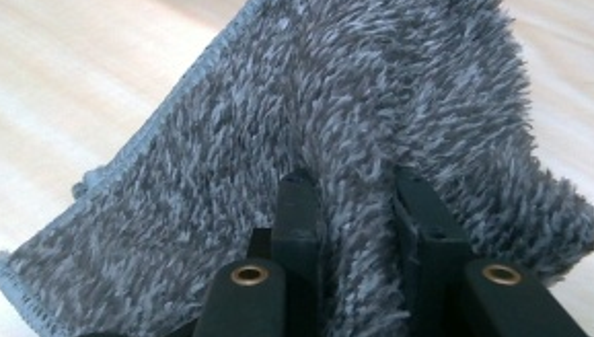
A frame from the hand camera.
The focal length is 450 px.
Which one is less deep in the scene, point [523, 3] or point [525, 214]? Point [525, 214]
Checking: how far is point [44, 50] from my camera right now? Report lengths in cm. 18.5 centimeters
In this picture, how far from the camera is point [175, 288]? Report lengths in cm. 9.9 centimeters
